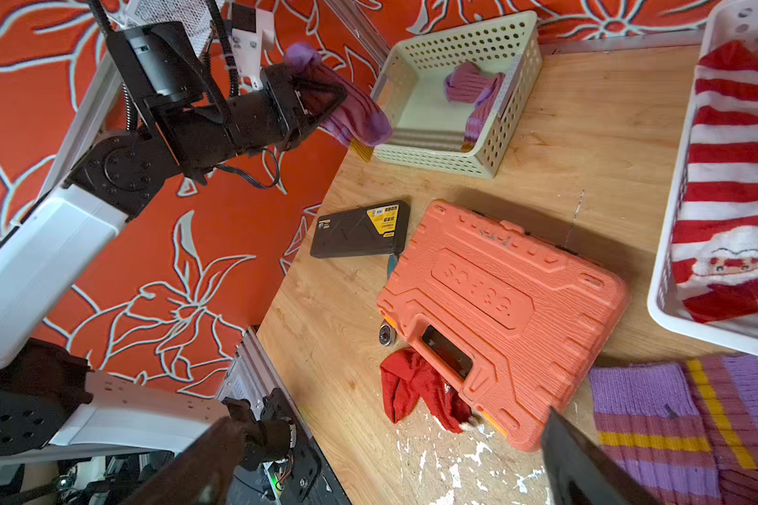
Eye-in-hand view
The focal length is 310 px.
side-to-side offset of the striped Santa sock at (754, 150) from fingertips
Options: left by 28.7 centimetres | right by 28.7 centimetres
right by 28.7 centimetres

How far must the jaws travel forward to reach the level of the striped Santa sock at (754, 150)?
Options: 35.6 centimetres | 19.7 centimetres
19.7 centimetres

